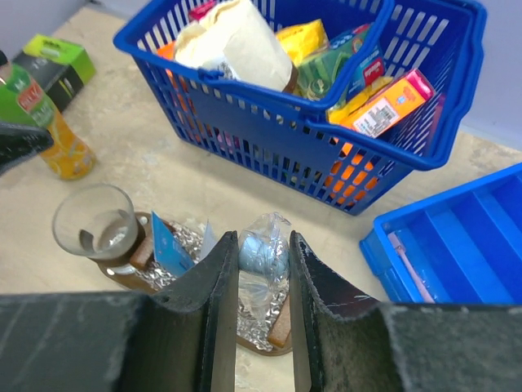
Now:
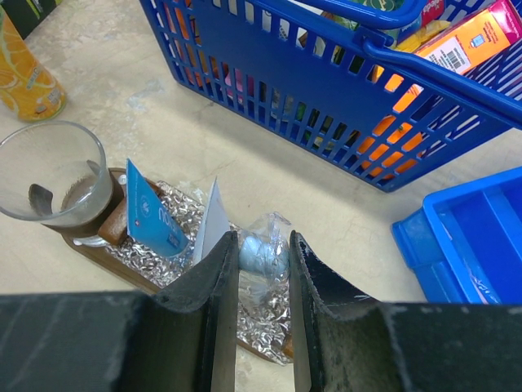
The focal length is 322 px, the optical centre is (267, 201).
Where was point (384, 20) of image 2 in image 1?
[315, 107]
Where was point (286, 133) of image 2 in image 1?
[269, 174]
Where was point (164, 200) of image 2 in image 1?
[176, 235]
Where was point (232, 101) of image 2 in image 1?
[224, 152]
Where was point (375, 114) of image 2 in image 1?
[328, 161]
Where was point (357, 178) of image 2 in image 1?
[329, 206]
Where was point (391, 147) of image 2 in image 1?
[345, 182]
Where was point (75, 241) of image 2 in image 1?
[109, 271]
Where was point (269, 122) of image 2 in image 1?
[254, 166]
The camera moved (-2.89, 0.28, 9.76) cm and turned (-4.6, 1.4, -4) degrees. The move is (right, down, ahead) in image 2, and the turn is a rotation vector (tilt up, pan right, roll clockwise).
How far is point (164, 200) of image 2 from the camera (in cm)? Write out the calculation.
In image 1: (176, 235)
Lens distortion: small
Without the rotation = (176, 235) rotated by (4.6, -1.4, 4) degrees = (167, 202)
Shift in x = 167 − 164 = 3 px, too small to triangulate
Depth ≈ 27.5 cm
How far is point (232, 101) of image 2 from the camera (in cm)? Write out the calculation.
In image 1: (224, 152)
Lens distortion: small
Without the rotation = (224, 152) rotated by (4.6, -1.4, 4) degrees = (220, 122)
Shift in y = 122 − 101 = 21 px
Pixels from centre = 122 − 201 = -79 px
Depth = (focal length × move down − pixels from centre × move ahead) / shift = (322 × 0.28 − (-79) × 9.76) / 21 = (90.16 − (-771.04)) / 21 = 861.2 / 21 = 41.0 cm
